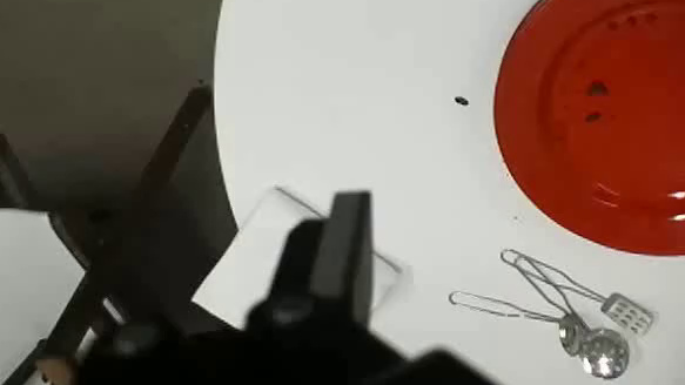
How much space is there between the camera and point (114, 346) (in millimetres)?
109

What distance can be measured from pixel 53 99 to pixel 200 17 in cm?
39.3

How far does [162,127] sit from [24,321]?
0.453 m

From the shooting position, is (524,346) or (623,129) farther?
(524,346)

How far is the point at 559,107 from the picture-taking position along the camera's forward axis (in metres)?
0.672

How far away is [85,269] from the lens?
141.4 centimetres

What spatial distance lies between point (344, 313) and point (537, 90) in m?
0.571

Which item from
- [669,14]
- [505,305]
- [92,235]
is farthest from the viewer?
[92,235]

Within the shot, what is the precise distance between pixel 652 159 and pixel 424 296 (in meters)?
0.272

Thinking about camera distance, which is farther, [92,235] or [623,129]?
[92,235]

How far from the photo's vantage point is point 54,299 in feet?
4.856

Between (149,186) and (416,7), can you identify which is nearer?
(416,7)

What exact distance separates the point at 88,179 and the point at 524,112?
1398 millimetres

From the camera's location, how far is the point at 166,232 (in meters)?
1.909

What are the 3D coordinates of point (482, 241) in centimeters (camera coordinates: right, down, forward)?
(12.9, 4.5, 78.9)

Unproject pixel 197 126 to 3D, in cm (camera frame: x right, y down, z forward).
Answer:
(-25.5, -12.1, 158.3)

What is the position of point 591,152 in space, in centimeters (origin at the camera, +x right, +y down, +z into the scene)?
(20.4, -3.3, 68.8)

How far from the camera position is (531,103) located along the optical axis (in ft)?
2.191

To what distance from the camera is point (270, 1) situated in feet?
2.342

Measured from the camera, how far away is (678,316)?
2.539 ft

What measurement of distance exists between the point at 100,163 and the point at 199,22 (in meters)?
0.426

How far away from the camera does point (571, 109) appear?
2.203 feet

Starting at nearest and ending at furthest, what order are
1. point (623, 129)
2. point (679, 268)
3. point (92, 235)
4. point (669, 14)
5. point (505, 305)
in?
point (669, 14) → point (623, 129) → point (679, 268) → point (505, 305) → point (92, 235)
